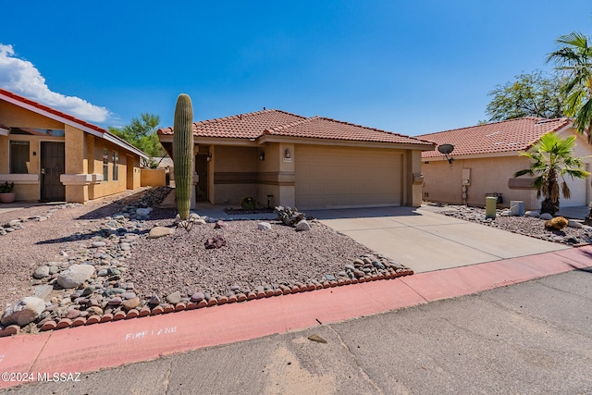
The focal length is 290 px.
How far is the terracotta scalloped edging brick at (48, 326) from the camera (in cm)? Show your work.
Opposite edges: (40, 328), (57, 324)
Actual size ≈ 18.8 cm
Size in the image = √((57 − 40)² + (328 − 324)²) = 17 px
Distance from the camera = focal length × actual size / size in the image = 290 × 18.8 / 17 = 320.7 cm
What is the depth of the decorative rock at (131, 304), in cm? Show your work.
Opposite edges: (122, 306), (140, 300)
Actual size ≈ 23.5 cm
Size in the image = √((140 − 122)² + (306 − 300)²) = 19 px
Distance from the camera = focal length × actual size / size in the image = 290 × 23.5 / 19 = 358.7 cm
